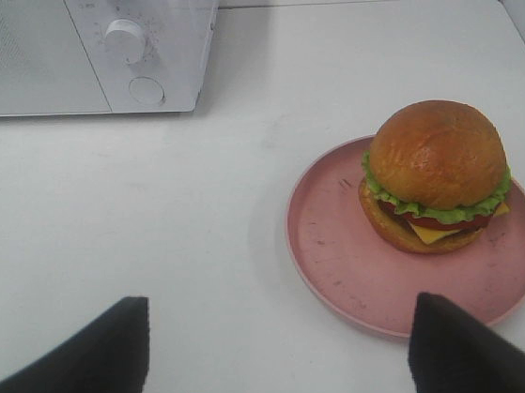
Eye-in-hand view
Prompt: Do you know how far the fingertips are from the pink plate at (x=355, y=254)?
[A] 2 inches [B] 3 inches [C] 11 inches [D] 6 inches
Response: [C]

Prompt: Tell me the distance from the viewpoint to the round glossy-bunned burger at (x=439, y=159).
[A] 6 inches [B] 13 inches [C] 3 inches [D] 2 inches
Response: [B]

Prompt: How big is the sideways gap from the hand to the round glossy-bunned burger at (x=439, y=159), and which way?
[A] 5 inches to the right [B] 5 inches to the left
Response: [A]

